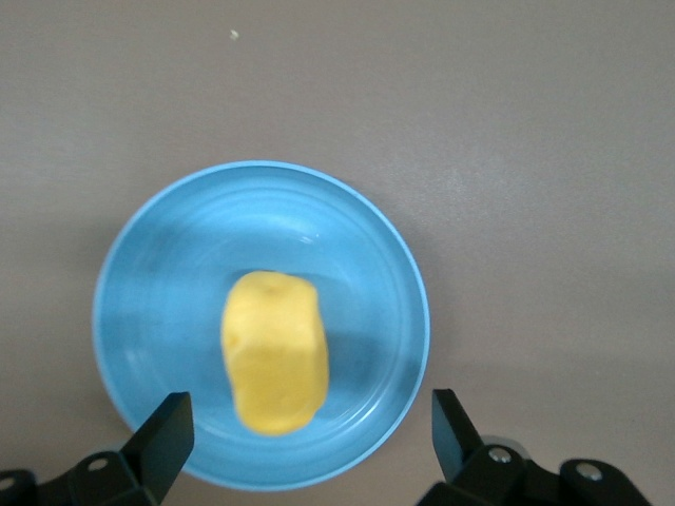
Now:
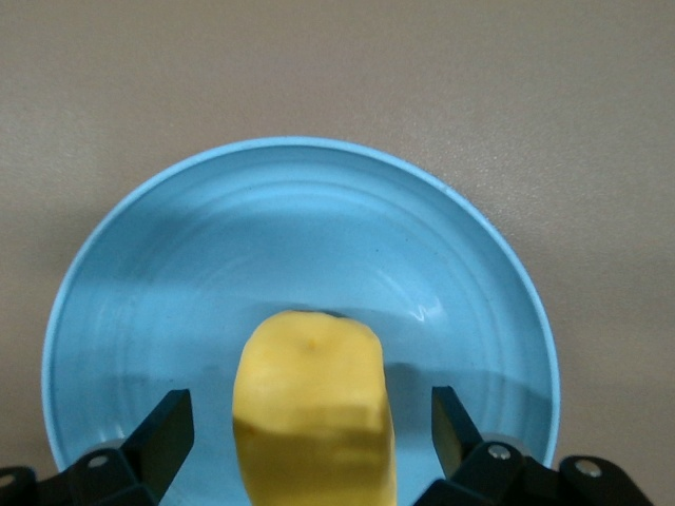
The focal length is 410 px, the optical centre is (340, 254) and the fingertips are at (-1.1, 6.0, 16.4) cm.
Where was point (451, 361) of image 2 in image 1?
[368, 309]
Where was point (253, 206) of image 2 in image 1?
[235, 204]
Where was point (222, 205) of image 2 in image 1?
[214, 204]
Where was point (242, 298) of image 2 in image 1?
[228, 267]
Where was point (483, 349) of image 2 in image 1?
[388, 300]
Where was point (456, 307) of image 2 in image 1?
[371, 272]
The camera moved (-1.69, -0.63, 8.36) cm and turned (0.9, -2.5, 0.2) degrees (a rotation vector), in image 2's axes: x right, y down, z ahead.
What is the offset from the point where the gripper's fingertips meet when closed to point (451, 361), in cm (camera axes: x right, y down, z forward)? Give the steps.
Same point in image 1: (368, 309)
Lens distortion: small
Without the rotation = (368, 309) rotated by (-0.9, 2.5, -0.2) degrees = (386, 316)
Shift in x = 386 - 451 = -65 px
Pixels from centre = 386 - 340 = 46 px
Depth = (focal length * move right - pixels from centre * move ahead) / shift = (410 * (-1.69) - 46 * 8.36) / (-65) = (-692.9 - 384.56) / (-65) = -1077.46 / (-65) = 16.6 cm
Right of the camera = (x - centre x) * depth / focal length = (451 - 340) * 16.6 / 410 = 4.5 cm
Down from the camera = (y - centre y) * depth / focal length = (361 - 254) * 16.6 / 410 = 4.3 cm
Offset = (right, down, depth) - fingertips = (4.5, 4.3, 16.6) - (-1.1, 6.0, 16.4) = (5.6, -1.7, 0.2) cm
Between the fingers? no
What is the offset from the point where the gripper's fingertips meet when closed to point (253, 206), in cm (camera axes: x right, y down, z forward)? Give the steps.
Same point in image 1: (235, 204)
Lens distortion: small
Without the rotation = (235, 204) rotated by (-0.9, 2.5, -0.2) degrees = (254, 211)
Shift in y = 211 - 206 = 5 px, too small to triangulate
Depth ≈ 16.2 cm
Right of the camera = (x - centre x) * depth / focal length = (253 - 340) * 16.2 / 410 = -3.4 cm
Down from the camera = (y - centre y) * depth / focal length = (206 - 254) * 16.2 / 410 = -1.9 cm
Offset = (right, down, depth) - fingertips = (-3.4, -1.9, 16.2) - (-1.1, 6.0, 16.4) = (-2.3, -7.9, -0.2) cm
Between the fingers? no
